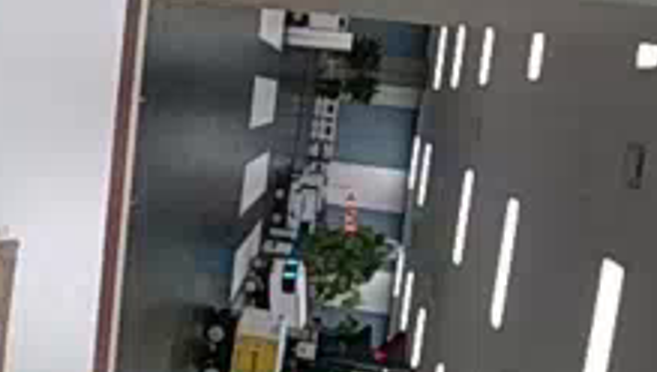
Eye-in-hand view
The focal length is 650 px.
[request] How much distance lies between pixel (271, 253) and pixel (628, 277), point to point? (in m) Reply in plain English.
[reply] Looks like 5.30 meters.
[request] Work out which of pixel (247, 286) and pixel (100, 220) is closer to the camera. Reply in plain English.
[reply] That would be pixel (100, 220).
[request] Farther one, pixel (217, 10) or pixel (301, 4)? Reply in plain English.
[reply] That would be pixel (217, 10).
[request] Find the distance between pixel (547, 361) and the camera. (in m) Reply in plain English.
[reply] Approximately 5.12 meters.
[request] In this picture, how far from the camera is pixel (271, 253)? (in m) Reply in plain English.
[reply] Estimated at 8.60 meters.
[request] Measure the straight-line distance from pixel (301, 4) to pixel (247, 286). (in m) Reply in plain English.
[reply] Looks like 5.47 meters.
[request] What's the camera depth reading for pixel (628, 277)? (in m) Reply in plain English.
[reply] Its depth is about 3.93 meters.
